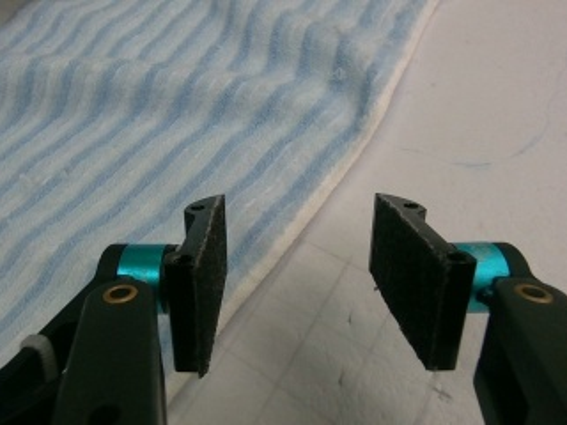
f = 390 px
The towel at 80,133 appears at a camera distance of 19 cm.
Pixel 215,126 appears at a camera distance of 18 cm.
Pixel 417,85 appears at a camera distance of 19 cm.
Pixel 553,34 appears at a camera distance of 20 cm.
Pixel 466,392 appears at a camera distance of 12 cm.
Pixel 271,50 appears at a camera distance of 21 cm.
